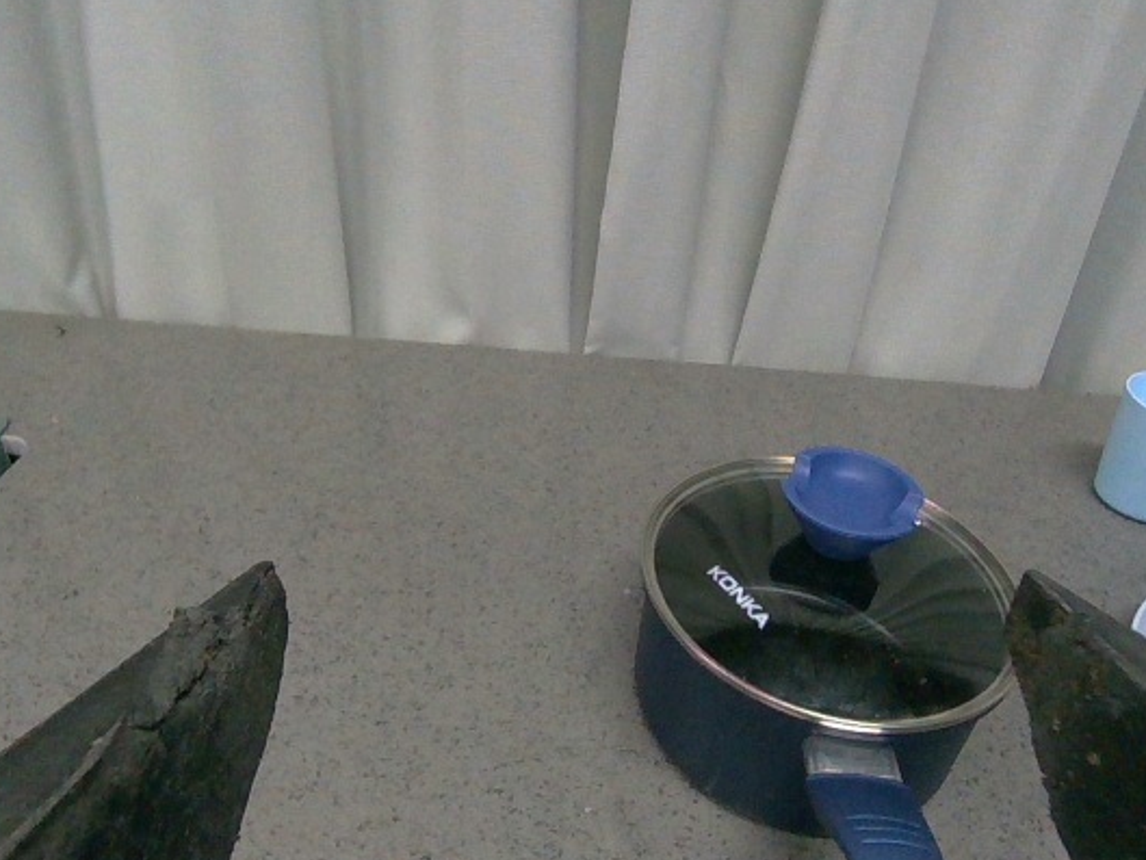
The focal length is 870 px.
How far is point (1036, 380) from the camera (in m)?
0.737
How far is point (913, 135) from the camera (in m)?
0.631
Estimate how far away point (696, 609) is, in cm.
36.5
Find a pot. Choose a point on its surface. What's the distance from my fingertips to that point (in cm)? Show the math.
Where the fingertips would meet: pixel (647, 596), depth ≈ 10.2 cm
Pot: pixel (813, 685), depth ≈ 33.5 cm
Forward = object depth − fingertip depth = 33.5 − 10.2 = 23.3 cm
Right of the fingertips ≈ 8.8 cm
Down from the fingertips ≈ 7.7 cm
Total distance = √(forward² + right² + down²) = √(23.3² + 8.8² + 7.7²) = 26.1 cm
